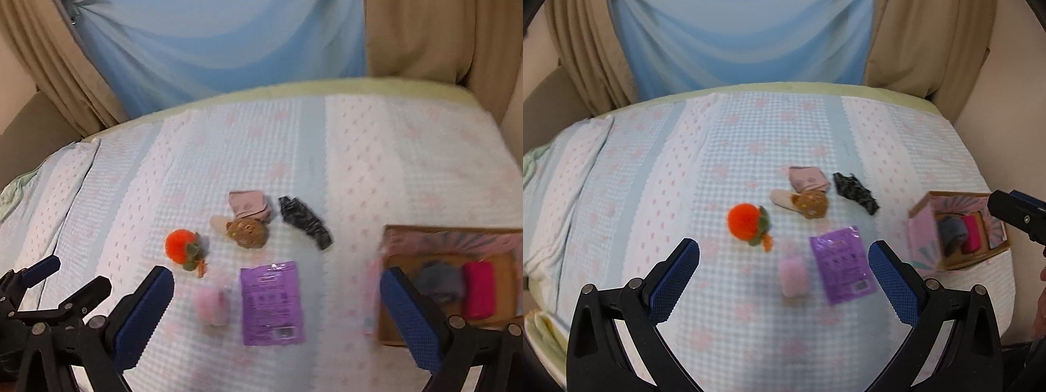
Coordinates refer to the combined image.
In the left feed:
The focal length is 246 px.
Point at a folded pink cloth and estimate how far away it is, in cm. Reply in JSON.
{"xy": [248, 204], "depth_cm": 48.5}
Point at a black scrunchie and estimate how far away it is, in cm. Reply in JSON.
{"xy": [304, 222], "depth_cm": 44.6}
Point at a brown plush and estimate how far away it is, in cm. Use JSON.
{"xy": [246, 232], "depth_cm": 45.1}
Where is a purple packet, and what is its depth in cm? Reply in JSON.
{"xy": [271, 304], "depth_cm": 40.5}
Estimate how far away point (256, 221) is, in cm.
46.4
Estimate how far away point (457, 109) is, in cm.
53.3
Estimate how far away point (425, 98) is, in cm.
59.1
